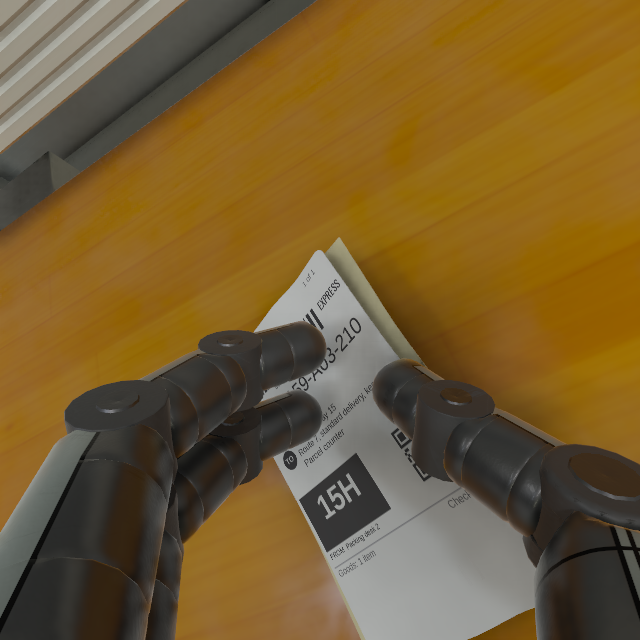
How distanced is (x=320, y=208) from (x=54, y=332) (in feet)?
0.615

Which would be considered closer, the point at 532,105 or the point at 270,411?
the point at 270,411

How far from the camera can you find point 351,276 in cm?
15.5

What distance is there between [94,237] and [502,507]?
0.280 metres

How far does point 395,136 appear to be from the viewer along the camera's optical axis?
20.0 cm

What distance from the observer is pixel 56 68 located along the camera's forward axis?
0.696 ft

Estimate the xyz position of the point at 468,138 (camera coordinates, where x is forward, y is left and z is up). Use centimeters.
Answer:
(18.5, -6.6, 8.1)

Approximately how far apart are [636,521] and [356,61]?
0.776 ft

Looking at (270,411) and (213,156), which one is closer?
(270,411)

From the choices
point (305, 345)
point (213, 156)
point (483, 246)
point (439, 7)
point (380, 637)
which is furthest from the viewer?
point (213, 156)

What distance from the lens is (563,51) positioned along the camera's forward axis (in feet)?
0.586

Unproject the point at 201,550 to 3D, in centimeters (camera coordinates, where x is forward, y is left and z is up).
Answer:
(17.9, 5.1, -10.0)

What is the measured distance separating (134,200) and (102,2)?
103mm

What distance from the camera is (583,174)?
0.527ft

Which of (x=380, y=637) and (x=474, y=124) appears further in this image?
(x=474, y=124)

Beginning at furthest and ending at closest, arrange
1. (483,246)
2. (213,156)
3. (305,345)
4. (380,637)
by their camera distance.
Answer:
(213,156) → (483,246) → (380,637) → (305,345)

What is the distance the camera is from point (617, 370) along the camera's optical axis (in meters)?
0.138

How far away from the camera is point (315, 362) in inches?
4.56

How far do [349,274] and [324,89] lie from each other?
0.132m

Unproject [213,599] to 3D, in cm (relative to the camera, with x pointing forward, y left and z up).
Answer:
(17.1, 4.4, -11.6)

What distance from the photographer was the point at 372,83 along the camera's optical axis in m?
0.216

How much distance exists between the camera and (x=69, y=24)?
199 millimetres

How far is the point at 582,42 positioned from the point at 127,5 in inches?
8.23
